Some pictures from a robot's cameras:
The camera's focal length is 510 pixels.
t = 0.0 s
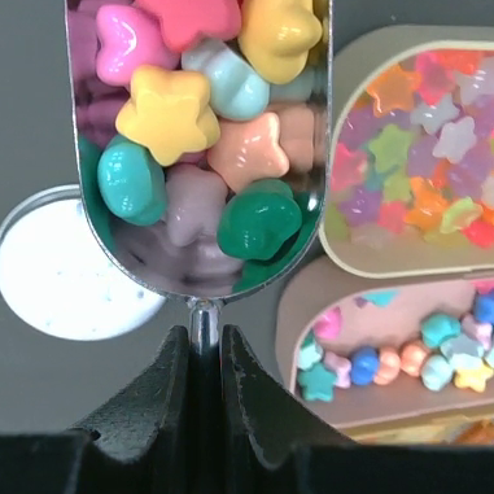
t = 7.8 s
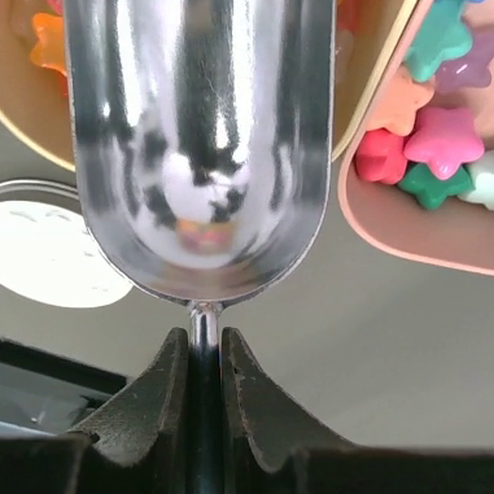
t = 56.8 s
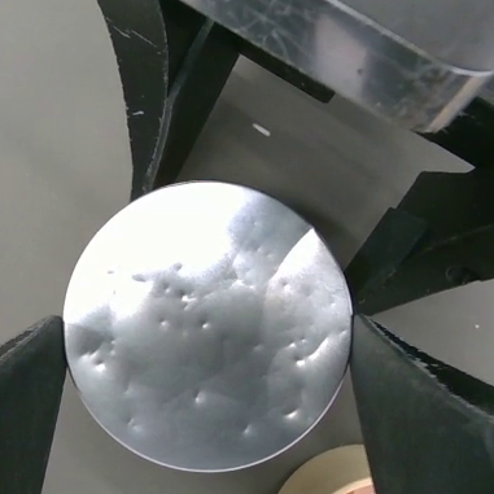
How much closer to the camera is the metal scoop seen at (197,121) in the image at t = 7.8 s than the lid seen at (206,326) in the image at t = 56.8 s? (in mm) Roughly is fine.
43 mm
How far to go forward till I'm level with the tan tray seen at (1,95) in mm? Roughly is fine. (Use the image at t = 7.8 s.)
45 mm
